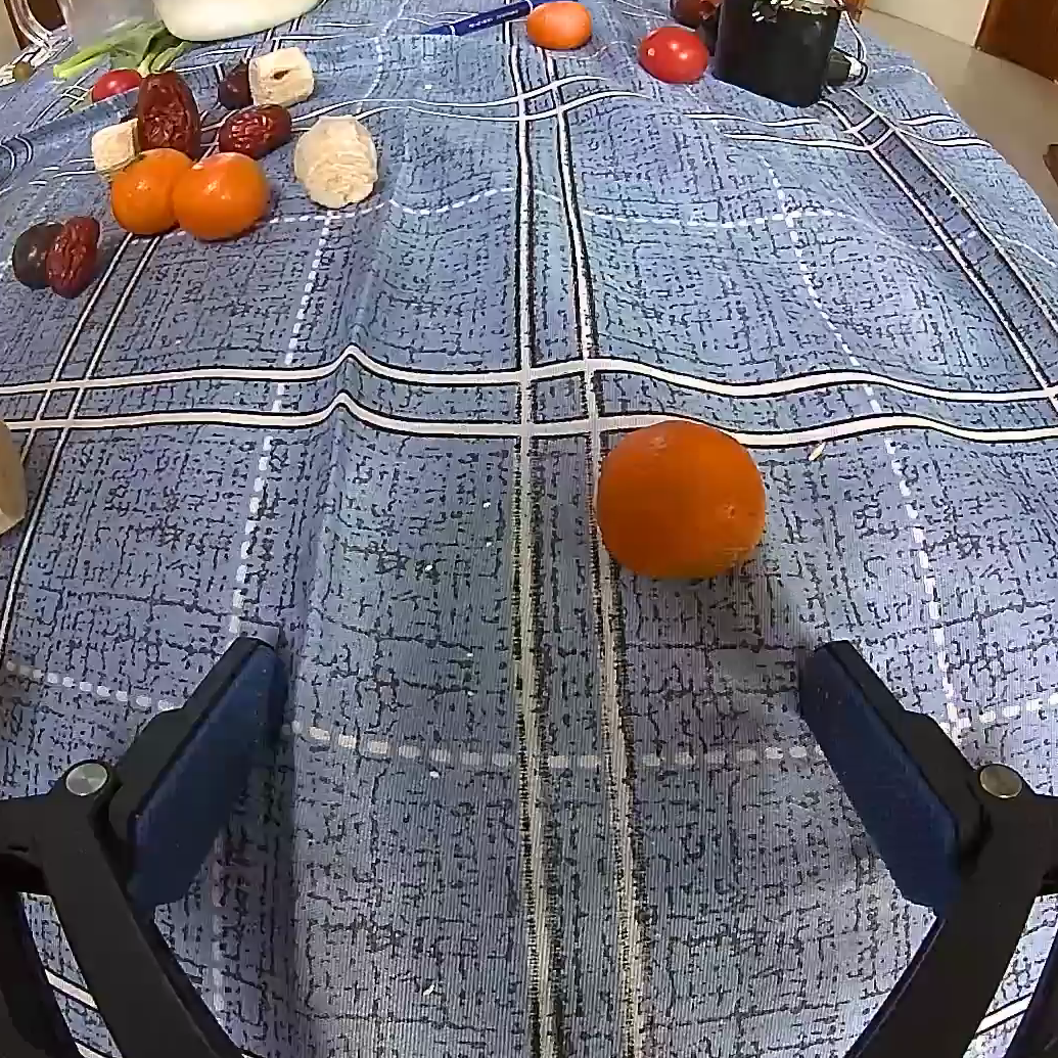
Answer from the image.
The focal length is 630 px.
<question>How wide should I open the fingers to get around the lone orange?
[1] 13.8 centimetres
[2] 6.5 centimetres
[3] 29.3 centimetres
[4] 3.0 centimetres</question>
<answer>4</answer>
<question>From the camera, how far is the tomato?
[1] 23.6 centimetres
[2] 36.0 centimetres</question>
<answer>1</answer>
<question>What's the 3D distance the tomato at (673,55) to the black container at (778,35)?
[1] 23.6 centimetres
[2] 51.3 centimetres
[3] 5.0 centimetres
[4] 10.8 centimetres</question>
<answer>3</answer>
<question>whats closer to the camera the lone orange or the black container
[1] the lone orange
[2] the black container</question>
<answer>1</answer>
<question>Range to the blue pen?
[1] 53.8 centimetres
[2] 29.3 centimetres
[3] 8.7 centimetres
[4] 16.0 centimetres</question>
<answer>2</answer>
